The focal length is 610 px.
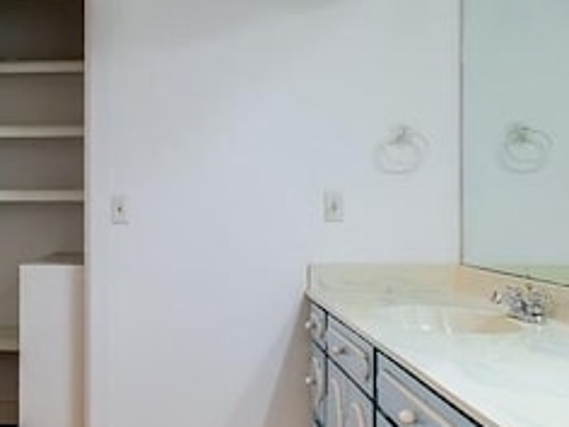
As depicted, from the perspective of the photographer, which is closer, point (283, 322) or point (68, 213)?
point (283, 322)

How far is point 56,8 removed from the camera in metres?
2.97

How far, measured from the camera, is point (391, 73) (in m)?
2.57

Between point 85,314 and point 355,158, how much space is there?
4.04 feet

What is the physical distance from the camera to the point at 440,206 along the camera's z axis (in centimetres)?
261

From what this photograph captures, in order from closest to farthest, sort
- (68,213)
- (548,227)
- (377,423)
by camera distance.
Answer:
(377,423) → (548,227) → (68,213)

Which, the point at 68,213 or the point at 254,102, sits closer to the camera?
the point at 254,102

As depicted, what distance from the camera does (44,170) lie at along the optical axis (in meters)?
2.96

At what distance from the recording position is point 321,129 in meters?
2.52

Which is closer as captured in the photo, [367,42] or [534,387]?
[534,387]

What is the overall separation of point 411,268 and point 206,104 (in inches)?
39.7

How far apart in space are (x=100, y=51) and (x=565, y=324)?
5.82ft

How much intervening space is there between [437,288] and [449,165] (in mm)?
473

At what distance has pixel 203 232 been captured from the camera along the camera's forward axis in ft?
7.95

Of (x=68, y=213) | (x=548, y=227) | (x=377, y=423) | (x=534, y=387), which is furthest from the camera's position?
(x=68, y=213)

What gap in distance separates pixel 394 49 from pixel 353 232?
2.37ft

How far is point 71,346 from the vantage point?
7.83 ft

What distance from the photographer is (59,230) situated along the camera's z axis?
2986 millimetres

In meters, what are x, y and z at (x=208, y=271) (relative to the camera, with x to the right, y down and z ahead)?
(-0.32, 0.23, 2.43)

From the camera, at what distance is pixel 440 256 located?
2612 mm

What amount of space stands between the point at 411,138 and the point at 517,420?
5.41 feet

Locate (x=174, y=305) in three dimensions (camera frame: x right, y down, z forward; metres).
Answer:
(-0.45, 0.36, 2.41)

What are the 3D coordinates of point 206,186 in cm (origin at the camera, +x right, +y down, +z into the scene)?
(-33, -11, 242)
